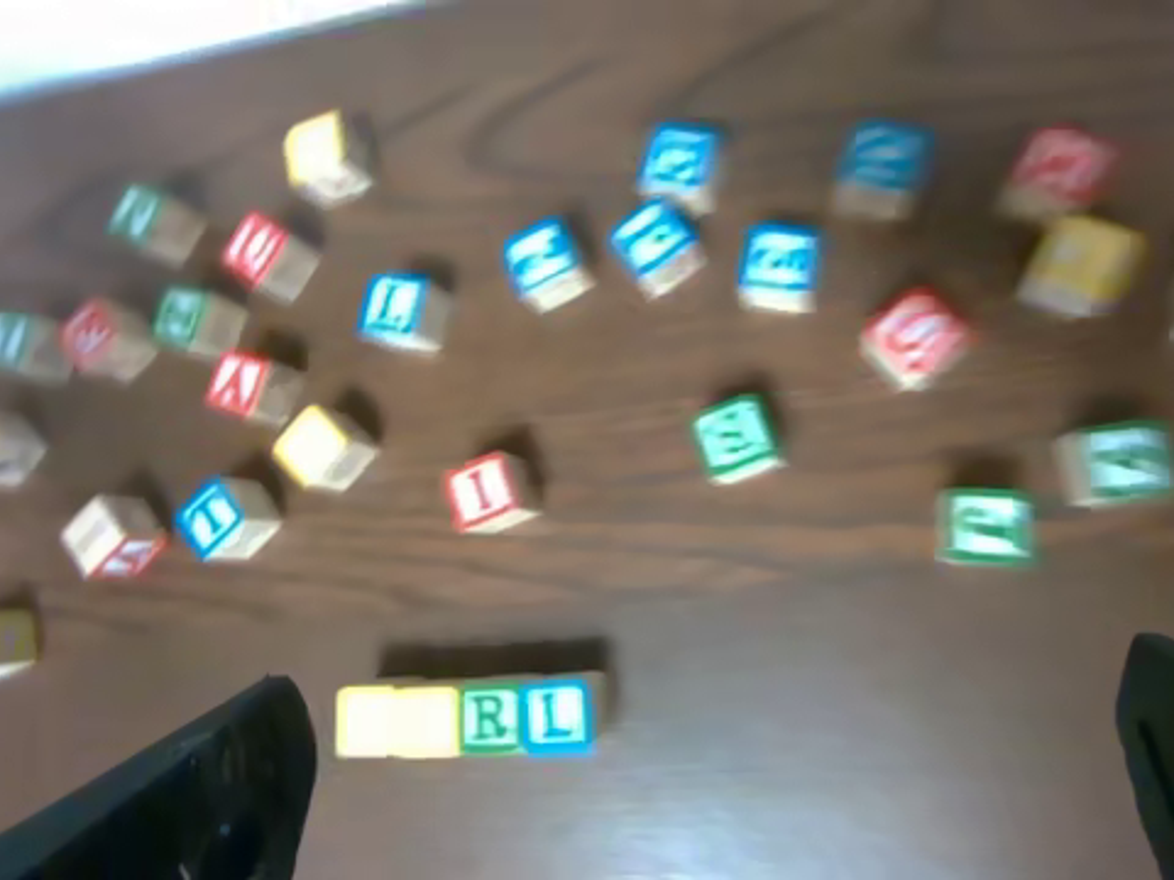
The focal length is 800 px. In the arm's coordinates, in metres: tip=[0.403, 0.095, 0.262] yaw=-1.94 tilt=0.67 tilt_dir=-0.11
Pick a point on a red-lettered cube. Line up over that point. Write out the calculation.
Red-lettered cube: at (920, 333)
Where the gripper would land: (812, 643)
Offset right in the picture ~ 0.051 m
Offset up in the picture ~ 0.131 m
Picture right, in the arm's axes = (cos(yaw), sin(yaw)) = (cos(-1.94), sin(-1.94)) = (-0.361, -0.933)
Picture up, in the arm's axes = (-sin(yaw), cos(yaw)) = (0.933, -0.361)
Move = offset right * picture right + offset up * picture up = 0.051 * (-0.361, -0.933) + 0.131 * (0.933, -0.361) = (0.104, -0.095) m
New position = tip + move = (0.403, 0.095) + (0.104, -0.095) = (0.507, 0.000) m
Length of the move = sqrt(0.104**2 + (-0.095)**2) = 0.141 m
Lined up before the move (within 0.02 m)? 0.141 >= 0.02, so no
